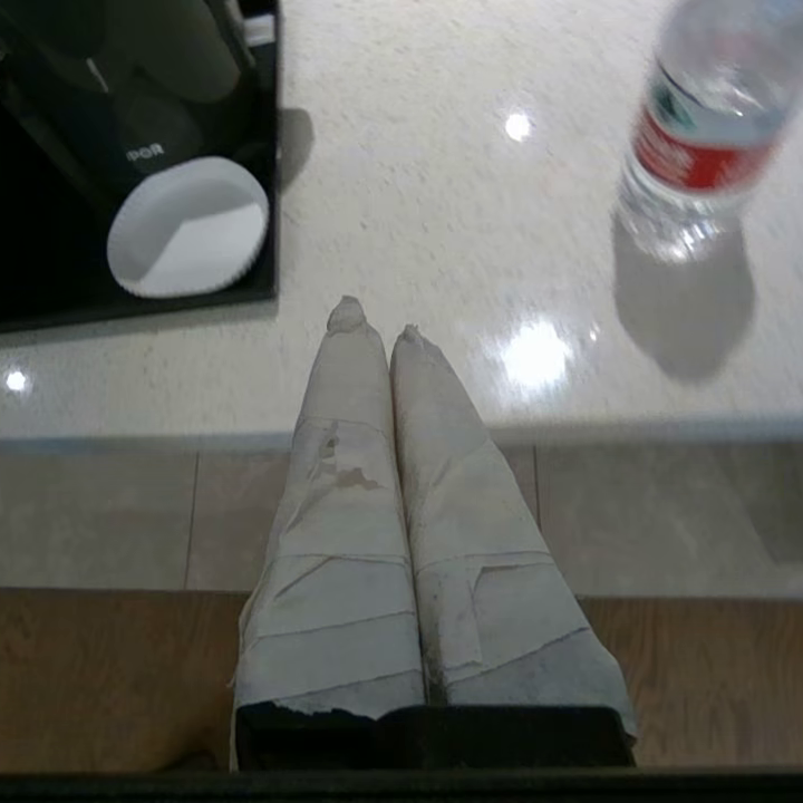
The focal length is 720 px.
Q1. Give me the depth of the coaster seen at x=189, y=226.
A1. 44.9 centimeters or so.

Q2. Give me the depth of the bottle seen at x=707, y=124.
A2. 28.6 centimeters or so.

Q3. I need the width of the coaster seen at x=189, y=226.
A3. Around 10.6 centimeters across.

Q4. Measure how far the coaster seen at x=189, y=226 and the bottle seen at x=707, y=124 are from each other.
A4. It comes to 29.0 centimeters.

